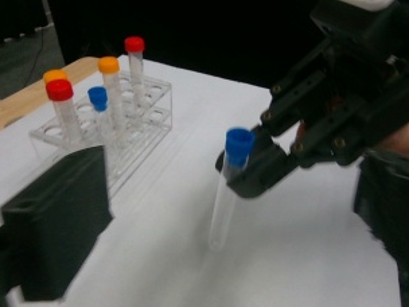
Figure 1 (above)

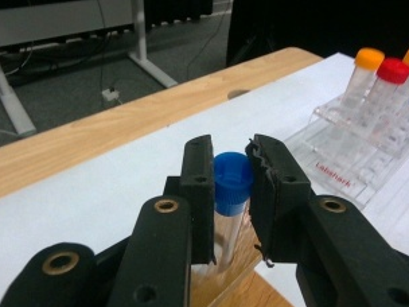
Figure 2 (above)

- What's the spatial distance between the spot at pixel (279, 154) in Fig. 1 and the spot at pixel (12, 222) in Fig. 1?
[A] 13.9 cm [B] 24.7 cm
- [A]
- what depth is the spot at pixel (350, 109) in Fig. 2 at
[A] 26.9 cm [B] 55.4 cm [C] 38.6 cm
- [A]
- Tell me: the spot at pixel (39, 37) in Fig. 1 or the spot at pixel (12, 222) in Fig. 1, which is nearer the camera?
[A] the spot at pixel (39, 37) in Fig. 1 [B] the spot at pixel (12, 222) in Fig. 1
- [B]
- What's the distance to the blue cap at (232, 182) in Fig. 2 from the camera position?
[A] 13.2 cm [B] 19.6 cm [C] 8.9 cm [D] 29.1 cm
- [C]
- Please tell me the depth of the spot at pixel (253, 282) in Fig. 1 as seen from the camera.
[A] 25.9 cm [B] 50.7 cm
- [A]
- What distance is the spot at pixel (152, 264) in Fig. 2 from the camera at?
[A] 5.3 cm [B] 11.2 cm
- [A]
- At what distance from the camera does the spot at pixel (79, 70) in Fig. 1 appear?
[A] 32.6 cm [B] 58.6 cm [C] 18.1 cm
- [B]
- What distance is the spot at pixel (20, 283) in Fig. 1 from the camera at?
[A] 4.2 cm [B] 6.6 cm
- [B]
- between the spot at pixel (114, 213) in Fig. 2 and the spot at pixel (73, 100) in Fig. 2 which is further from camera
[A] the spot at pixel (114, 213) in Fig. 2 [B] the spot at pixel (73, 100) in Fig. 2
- [B]
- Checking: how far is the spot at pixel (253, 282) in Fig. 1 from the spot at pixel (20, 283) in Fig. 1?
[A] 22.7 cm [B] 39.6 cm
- [A]
